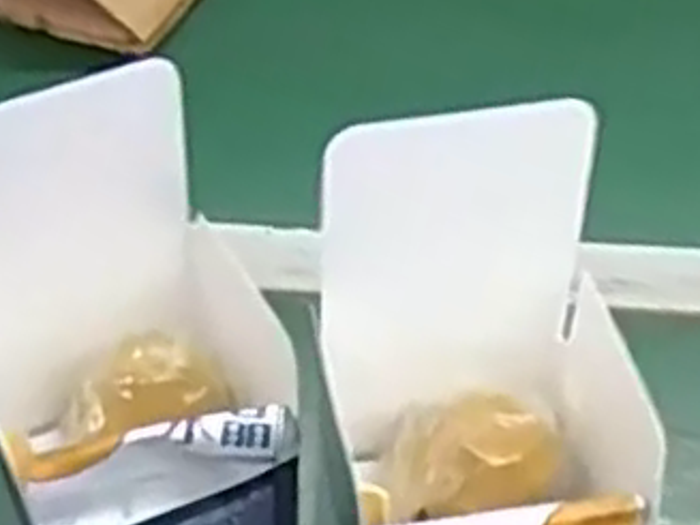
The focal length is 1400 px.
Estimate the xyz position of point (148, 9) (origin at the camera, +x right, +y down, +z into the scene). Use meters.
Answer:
(-0.106, -0.133, 0.726)

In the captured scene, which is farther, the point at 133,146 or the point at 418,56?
the point at 418,56

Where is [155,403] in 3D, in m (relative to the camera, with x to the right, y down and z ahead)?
(-0.061, 0.044, 0.439)

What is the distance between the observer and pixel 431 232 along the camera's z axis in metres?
0.408

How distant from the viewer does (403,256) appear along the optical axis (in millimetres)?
413

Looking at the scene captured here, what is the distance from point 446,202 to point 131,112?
0.322 feet

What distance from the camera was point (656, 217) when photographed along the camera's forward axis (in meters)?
0.861

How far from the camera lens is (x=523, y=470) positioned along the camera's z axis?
1.424ft

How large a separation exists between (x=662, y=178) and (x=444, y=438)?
46.3 cm

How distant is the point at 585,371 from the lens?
46.8cm

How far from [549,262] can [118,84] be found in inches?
5.57

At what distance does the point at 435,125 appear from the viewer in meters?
0.384

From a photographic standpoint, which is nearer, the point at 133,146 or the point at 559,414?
the point at 133,146

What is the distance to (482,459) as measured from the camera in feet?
1.391

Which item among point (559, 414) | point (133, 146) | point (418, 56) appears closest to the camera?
point (133, 146)

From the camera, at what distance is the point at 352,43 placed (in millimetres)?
820

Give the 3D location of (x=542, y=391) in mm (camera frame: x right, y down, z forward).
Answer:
(62, 42, 474)

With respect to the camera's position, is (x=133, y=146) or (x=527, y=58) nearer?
(x=133, y=146)

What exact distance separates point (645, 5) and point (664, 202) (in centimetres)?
12.0

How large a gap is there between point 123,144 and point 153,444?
91mm

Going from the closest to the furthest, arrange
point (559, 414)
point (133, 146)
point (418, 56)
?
1. point (133, 146)
2. point (559, 414)
3. point (418, 56)

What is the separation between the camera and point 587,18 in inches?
32.25

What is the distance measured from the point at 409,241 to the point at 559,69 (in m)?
0.448
